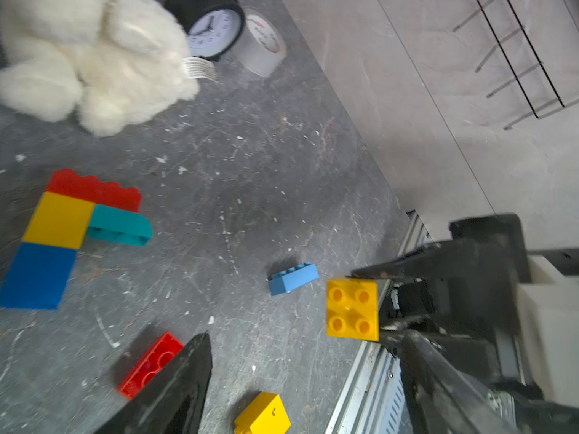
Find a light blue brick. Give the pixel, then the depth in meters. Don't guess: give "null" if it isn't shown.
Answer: (293,278), 0.33 meters
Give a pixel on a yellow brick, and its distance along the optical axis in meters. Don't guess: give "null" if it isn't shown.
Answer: (352,307), 0.15 meters
